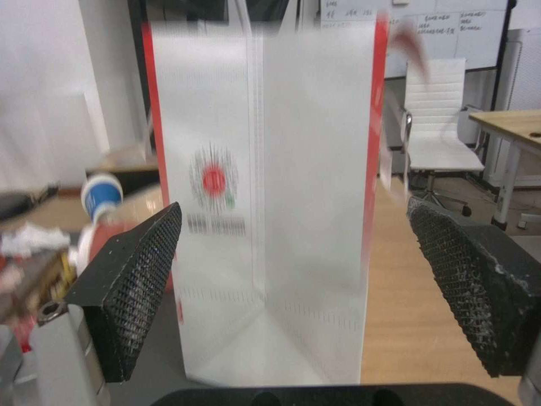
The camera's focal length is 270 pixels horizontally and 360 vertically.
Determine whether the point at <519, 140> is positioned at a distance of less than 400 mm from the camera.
nope
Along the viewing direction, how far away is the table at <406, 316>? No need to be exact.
32 cm
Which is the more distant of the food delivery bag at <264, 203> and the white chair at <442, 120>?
the white chair
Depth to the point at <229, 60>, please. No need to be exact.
20 cm
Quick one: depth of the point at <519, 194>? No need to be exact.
234 cm
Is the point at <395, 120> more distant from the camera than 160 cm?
yep
